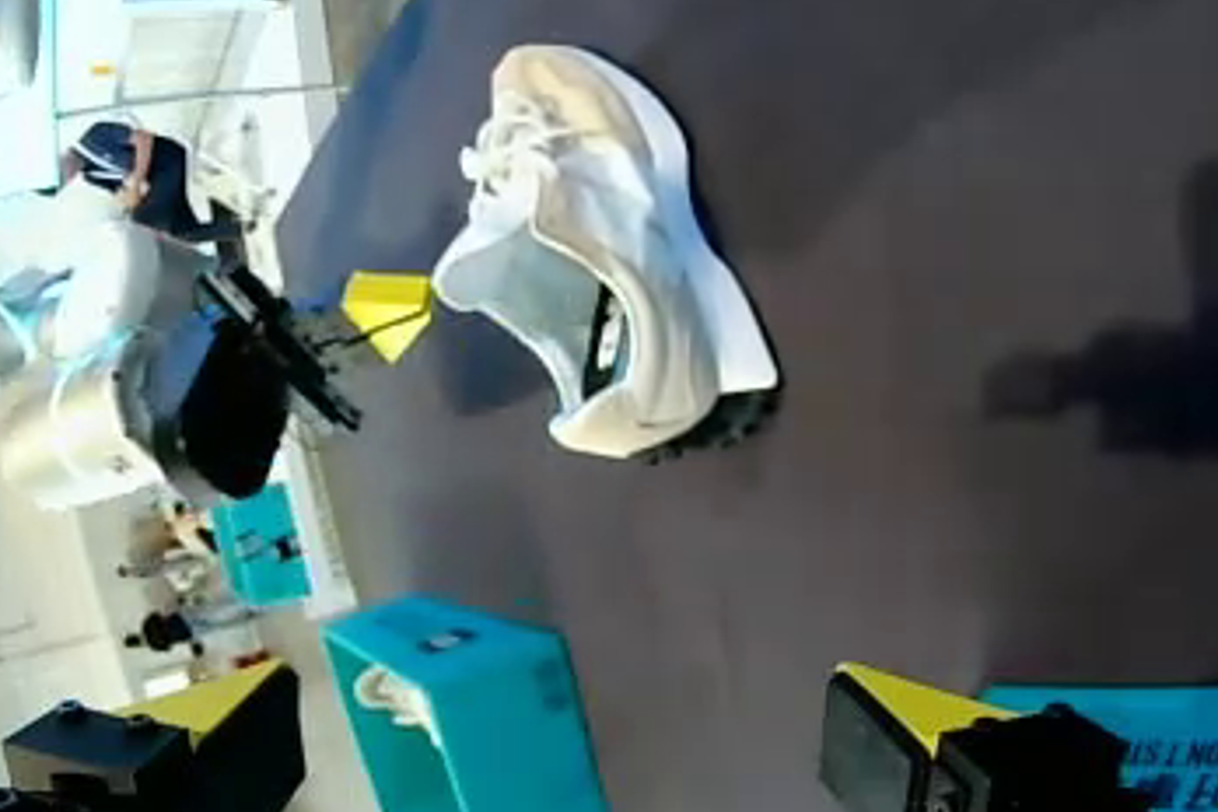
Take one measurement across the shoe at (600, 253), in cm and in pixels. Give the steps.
Physical span ≈ 14.6 cm
Edges: (462, 310), (698, 213)
Span in pixels = √((698 - 462)² + (310 - 213)²) = 255 px
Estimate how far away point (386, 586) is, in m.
1.04
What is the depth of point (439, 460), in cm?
79.8
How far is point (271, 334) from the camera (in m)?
0.36
